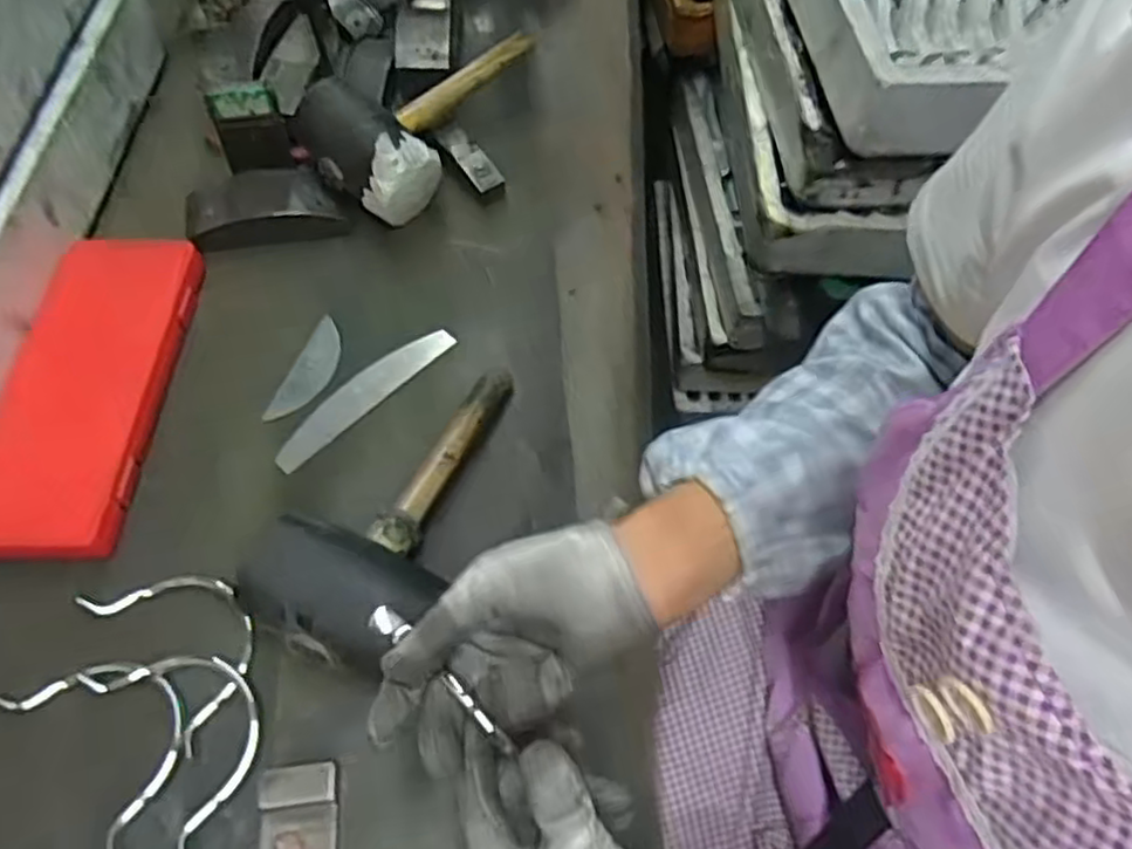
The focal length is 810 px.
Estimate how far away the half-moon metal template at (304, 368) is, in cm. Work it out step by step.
Opposite edges: (330, 316), (263, 422)
Actual size ≈ 9.4 cm
Size in pixels = √((330 − 263)² + (422 − 316)²) = 125 px
Distance from the camera = focal length × actual size / size in pixels = 810 × 9.4 / 125 = 60.9 cm
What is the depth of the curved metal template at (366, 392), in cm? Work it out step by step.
Opposite edges: (276, 466), (446, 330)
Actual size ≈ 16.3 cm
Size in pixels = √((446 − 276)² + (466 − 330)²) = 218 px
Distance from the camera = focal length × actual size / size in pixels = 810 × 16.3 / 218 = 60.6 cm
